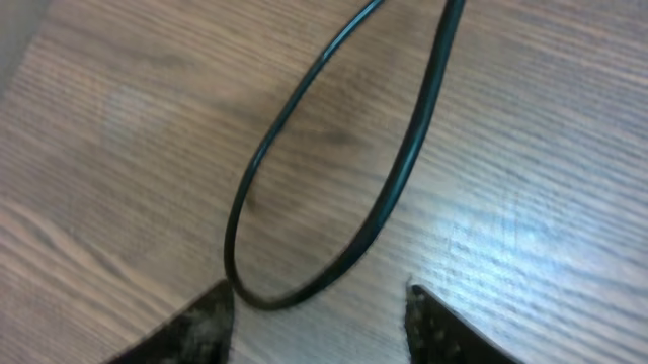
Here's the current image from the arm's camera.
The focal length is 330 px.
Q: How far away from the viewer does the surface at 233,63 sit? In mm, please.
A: 188 millimeters.
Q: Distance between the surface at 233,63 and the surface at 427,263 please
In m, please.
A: roughly 0.15 meters
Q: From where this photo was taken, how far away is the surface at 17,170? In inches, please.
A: About 8 inches from the camera.
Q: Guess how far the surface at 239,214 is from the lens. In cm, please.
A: Depth: 18 centimeters.
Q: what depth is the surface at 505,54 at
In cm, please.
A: I'd estimate 17 centimeters.
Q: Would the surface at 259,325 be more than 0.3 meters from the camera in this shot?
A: no
